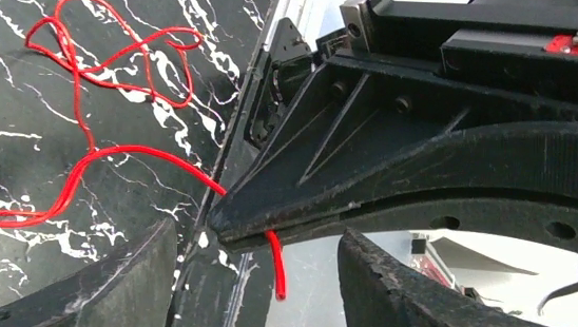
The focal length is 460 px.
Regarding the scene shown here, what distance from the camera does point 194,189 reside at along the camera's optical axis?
416 millimetres

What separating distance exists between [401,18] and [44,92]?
0.256 m

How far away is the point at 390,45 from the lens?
0.173 m

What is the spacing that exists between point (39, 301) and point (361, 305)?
0.066 meters

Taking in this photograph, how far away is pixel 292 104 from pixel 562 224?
98 mm

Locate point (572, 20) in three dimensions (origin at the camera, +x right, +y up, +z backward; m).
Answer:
(0.075, 0.038, -0.126)

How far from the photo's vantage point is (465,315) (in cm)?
7.4

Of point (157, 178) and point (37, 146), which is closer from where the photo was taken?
point (37, 146)

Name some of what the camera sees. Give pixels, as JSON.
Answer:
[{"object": "red cable", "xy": [280, 270]}]

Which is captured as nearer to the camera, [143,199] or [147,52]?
[143,199]

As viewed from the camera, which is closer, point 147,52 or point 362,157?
point 362,157

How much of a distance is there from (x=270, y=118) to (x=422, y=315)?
0.459 metres

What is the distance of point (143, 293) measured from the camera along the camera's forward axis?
10.0 centimetres

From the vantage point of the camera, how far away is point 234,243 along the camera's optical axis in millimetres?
164

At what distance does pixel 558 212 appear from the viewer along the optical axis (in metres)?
0.134

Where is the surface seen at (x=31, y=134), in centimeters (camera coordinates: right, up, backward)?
(-17.4, 2.0, -29.6)

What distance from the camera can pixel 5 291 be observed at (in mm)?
266

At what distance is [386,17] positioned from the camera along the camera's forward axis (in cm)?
16.6
